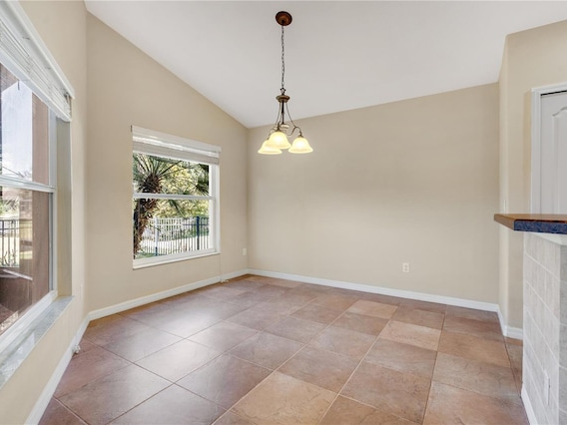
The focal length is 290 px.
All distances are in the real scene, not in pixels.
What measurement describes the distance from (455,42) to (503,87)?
68cm

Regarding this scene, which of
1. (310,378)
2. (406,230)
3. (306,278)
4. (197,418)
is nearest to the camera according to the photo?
(197,418)

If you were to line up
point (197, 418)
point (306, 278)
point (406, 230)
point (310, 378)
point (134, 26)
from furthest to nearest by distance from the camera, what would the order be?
point (306, 278), point (406, 230), point (134, 26), point (310, 378), point (197, 418)

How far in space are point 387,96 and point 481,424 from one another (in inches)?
132

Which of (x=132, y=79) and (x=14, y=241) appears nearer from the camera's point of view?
(x=14, y=241)

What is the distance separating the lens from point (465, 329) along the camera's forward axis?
285cm

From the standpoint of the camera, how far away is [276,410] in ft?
5.77

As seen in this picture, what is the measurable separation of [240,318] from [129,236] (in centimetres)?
163

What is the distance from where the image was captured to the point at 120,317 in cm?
319

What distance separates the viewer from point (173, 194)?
4079 mm

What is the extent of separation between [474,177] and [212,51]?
10.9ft

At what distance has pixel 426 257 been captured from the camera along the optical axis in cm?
365

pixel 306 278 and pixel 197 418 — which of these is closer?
pixel 197 418

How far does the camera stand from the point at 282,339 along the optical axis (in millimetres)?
2688

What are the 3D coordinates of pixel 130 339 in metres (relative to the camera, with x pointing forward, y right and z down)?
(2.68, -1.39, 1.15)

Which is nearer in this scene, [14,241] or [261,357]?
[14,241]

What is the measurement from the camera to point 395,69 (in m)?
3.19

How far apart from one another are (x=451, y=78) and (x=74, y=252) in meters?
4.08

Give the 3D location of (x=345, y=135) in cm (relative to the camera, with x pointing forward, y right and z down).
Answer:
(417, 89, -110)

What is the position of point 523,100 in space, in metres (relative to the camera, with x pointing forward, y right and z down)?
(2.59, 2.13, -0.99)

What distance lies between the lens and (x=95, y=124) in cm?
315

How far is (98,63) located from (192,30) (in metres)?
1.06

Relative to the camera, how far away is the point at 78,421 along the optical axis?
1.67 m
